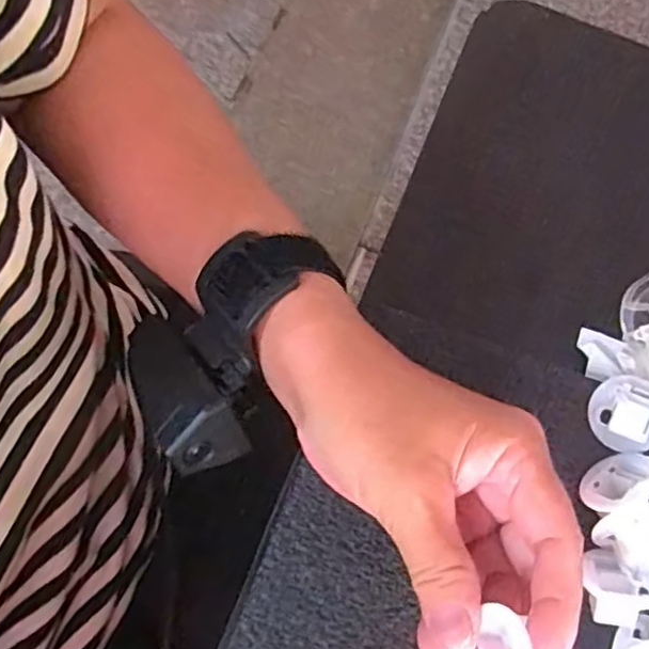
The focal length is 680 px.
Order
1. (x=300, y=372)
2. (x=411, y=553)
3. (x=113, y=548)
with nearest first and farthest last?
1. (x=411, y=553)
2. (x=300, y=372)
3. (x=113, y=548)

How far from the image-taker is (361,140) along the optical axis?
1.22m

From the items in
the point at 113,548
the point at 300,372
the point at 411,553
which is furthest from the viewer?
the point at 113,548

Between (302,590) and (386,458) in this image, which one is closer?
(386,458)

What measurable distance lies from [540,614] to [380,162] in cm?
108.1

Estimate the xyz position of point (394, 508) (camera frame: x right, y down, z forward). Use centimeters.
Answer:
(2.4, 6.2, 22.4)

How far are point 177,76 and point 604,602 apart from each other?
0.28 meters

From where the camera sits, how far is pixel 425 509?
0.720ft

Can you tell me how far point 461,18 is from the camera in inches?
50.55

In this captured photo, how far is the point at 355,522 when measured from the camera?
0.902 feet

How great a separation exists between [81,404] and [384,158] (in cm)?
97.2

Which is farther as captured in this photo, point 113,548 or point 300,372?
point 113,548

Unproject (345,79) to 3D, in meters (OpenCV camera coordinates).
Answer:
(0.045, -0.445, 1.240)

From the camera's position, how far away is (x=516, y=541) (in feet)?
0.76

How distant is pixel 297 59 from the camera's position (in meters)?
1.27

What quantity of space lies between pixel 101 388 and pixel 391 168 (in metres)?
0.96

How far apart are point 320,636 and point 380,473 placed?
3.20 inches

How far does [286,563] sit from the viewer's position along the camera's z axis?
0.27 m

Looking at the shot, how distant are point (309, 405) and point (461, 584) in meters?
0.08

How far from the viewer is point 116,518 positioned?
0.36m

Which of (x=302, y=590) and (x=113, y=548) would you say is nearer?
(x=302, y=590)

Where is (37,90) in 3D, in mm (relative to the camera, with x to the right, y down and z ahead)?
(-120, -100, 310)

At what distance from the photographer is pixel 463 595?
0.706 feet
